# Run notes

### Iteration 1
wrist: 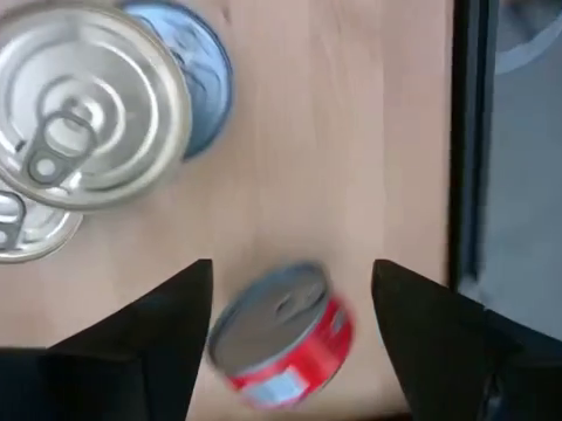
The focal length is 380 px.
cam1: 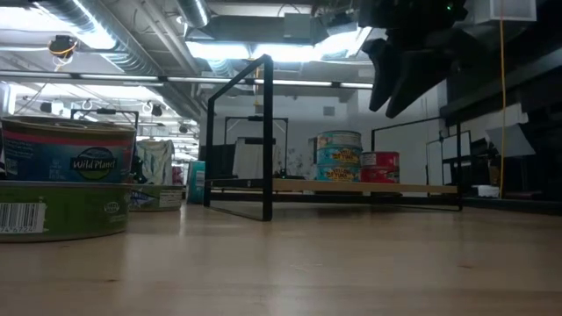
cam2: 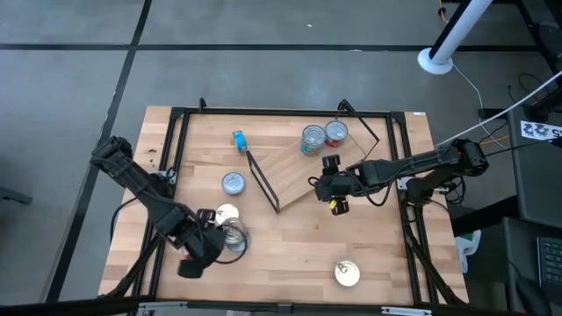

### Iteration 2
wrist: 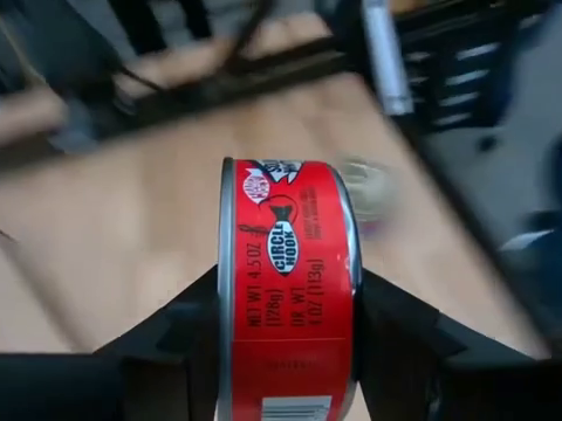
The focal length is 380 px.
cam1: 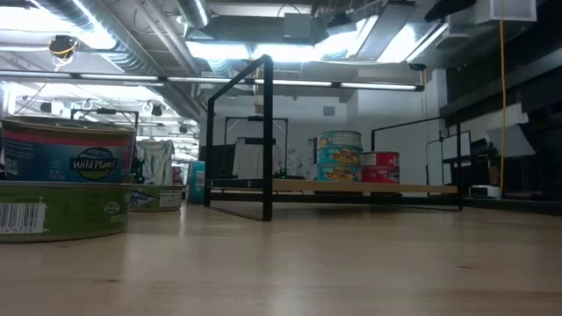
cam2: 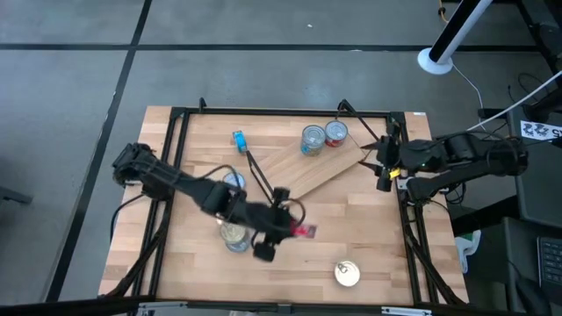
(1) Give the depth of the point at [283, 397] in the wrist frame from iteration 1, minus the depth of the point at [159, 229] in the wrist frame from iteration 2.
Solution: -25.0 cm.
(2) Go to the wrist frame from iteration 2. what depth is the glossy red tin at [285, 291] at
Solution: Approx. 8.4 cm.
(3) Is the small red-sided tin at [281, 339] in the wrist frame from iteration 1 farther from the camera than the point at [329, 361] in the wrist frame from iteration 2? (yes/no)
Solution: Yes.
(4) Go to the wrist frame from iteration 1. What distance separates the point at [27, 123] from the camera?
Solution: Approx. 13.9 cm.
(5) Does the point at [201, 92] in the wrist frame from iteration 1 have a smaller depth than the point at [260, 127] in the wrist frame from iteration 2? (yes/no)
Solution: Yes.
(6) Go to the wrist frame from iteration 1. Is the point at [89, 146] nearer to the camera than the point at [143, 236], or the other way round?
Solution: The point at [89, 146].
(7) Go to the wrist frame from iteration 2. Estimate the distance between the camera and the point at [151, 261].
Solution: Approx. 41.1 cm.
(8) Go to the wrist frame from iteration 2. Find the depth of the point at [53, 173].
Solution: Approx. 50.8 cm.
